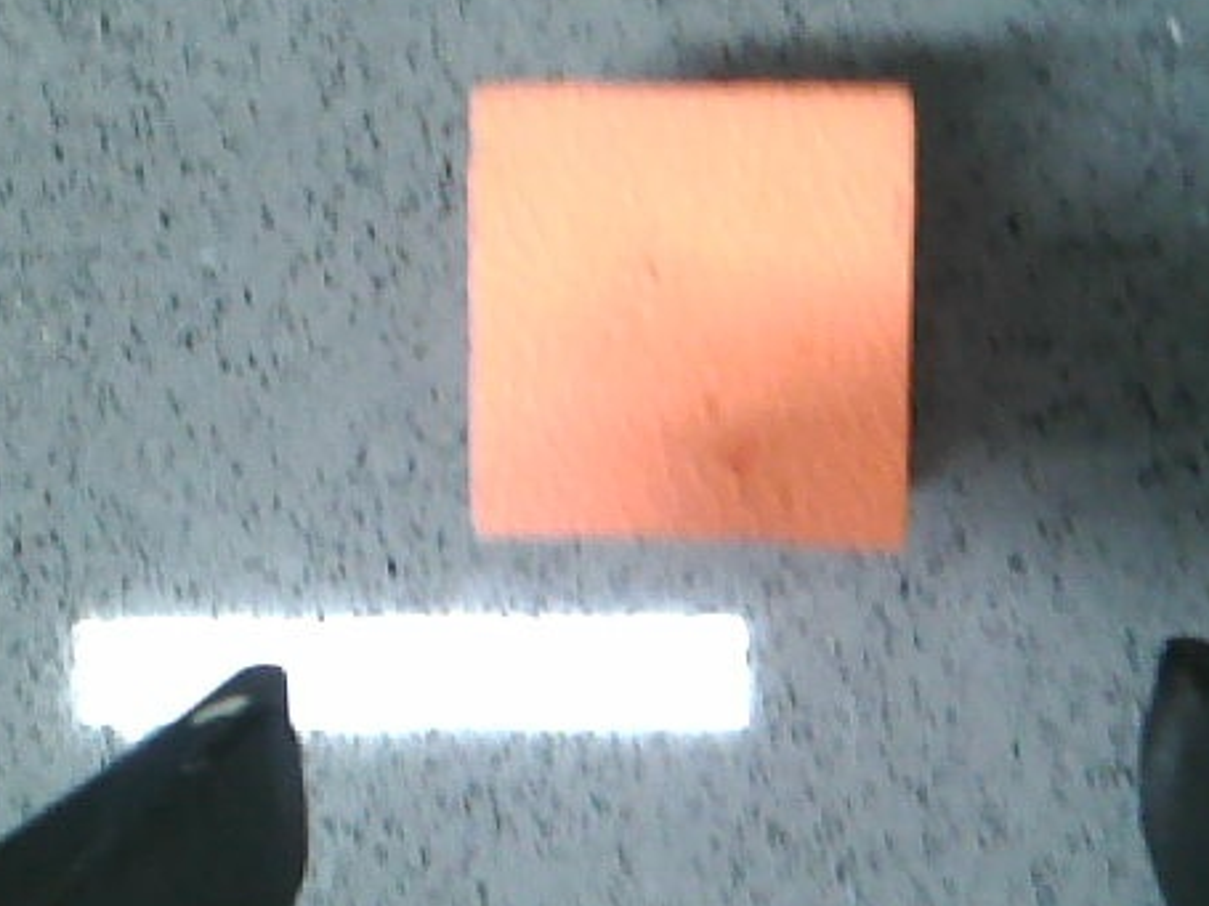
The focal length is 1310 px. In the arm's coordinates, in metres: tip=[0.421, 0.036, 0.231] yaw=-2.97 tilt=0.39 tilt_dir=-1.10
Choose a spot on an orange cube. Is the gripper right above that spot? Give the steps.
Orange cube: at (689, 251)
Going straight down, the gripper lands at: (827, 576)
Offset right in the image ≈ -0.014 m
Offset up in the image ≈ 0.052 m
Image right, in the arm's axes = (cos(yaw), sin(yaw)) = (cos(-2.97), sin(-2.97)) = (-0.985, -0.171)
Image up, in the arm's axes = (-sin(yaw), cos(yaw)) = (0.171, -0.985)
Move = offset right × image right + offset up × image up = -0.014 × (-0.985, -0.171) + 0.052 × (0.171, -0.985) = (0.023, -0.049) m
Target = tip + move = (0.421, 0.036) + (0.023, -0.049) = (0.444, -0.013) m
Length of the move = √(0.023² + (-0.049)²) = 0.054 m
Lined up (within 0.02 m)? 0.054 ≥ 0.02, so no
